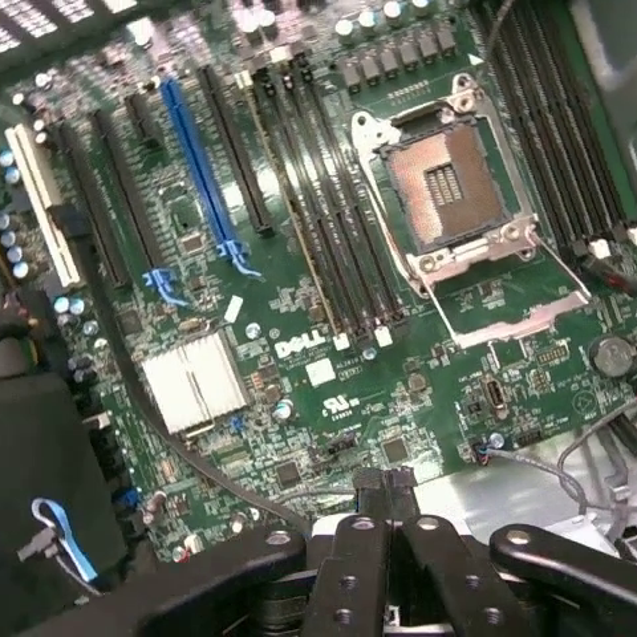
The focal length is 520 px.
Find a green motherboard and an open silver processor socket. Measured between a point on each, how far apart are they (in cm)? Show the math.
Green motherboard: pixel (335, 304), depth ≈ 27.1 cm
Open silver processor socket: pixel (447, 186), depth ≈ 27.2 cm
Difference across the image ≈ 8.5 cm
Depth difference = 27.2 - 27.1 = 0.1 cm
Straight-line distance = sqrt(difference across the image^2 + depth difference^2) = sqrt(8.5^2 + 0.1^2) = 8.5 cm
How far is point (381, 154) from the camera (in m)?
0.269
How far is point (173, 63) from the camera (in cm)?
27.5
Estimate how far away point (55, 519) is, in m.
0.193
